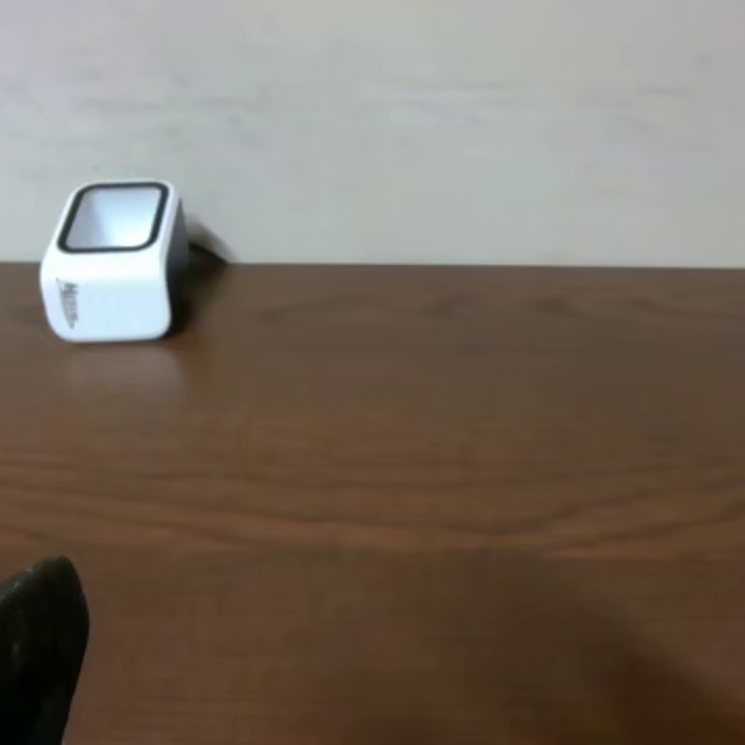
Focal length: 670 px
<question>How far does the arm still need to advance before the fingertips are even with the white scanner? Tell me briefly.</question>
<answer>36.1 cm.</answer>
<question>How far sideways must you move the gripper to be aligned with the white scanner? Tell me briefly.</question>
<answer>Probably 20.2 cm left.</answer>
